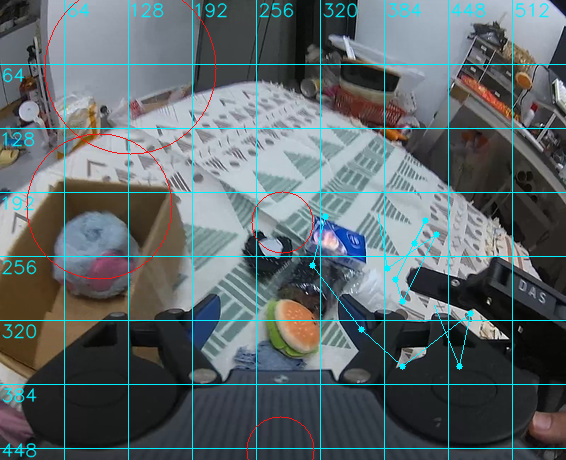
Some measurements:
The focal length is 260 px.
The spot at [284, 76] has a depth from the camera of 0.698 m.
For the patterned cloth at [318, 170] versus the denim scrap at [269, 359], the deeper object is the patterned cloth.
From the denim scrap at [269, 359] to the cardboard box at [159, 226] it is 0.148 m.
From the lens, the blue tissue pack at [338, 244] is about 0.292 m away.
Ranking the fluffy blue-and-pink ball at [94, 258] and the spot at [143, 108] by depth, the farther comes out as the spot at [143, 108].
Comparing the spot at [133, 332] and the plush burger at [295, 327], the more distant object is the plush burger at [295, 327].
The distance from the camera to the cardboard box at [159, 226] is 0.201 m.
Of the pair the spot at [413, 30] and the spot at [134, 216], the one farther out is the spot at [413, 30].
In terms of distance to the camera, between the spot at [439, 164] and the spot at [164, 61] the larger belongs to the spot at [164, 61].
